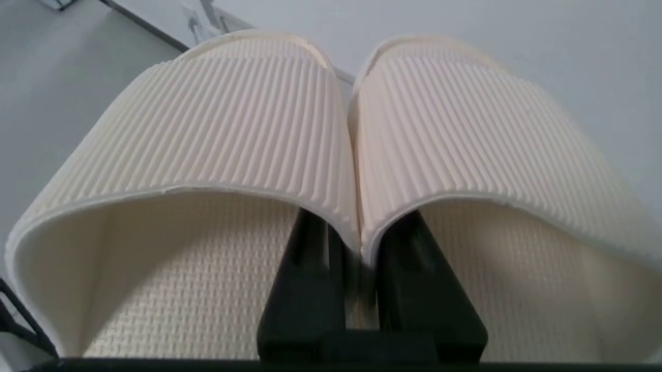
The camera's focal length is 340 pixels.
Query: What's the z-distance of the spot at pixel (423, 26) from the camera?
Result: I'd estimate 14.8in.
